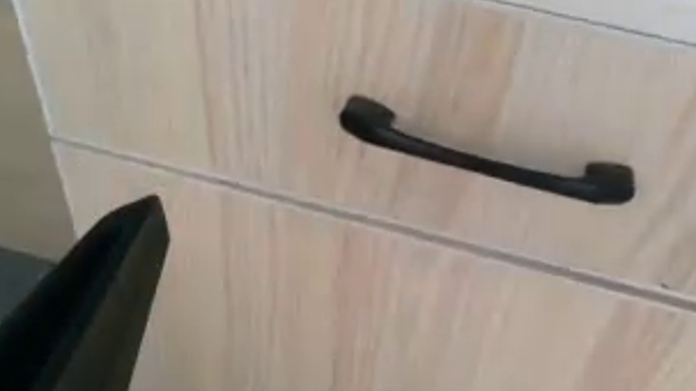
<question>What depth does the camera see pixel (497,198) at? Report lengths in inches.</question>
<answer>Looks like 14.4 inches.</answer>
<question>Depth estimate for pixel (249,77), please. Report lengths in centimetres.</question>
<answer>35.1 centimetres.</answer>
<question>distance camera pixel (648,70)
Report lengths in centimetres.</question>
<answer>I'd estimate 29.6 centimetres.</answer>
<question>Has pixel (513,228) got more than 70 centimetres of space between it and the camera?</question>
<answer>nope</answer>
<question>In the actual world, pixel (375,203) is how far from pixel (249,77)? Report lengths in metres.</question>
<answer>0.091 metres</answer>
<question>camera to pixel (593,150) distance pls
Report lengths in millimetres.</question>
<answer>Somewhere near 331 millimetres.</answer>
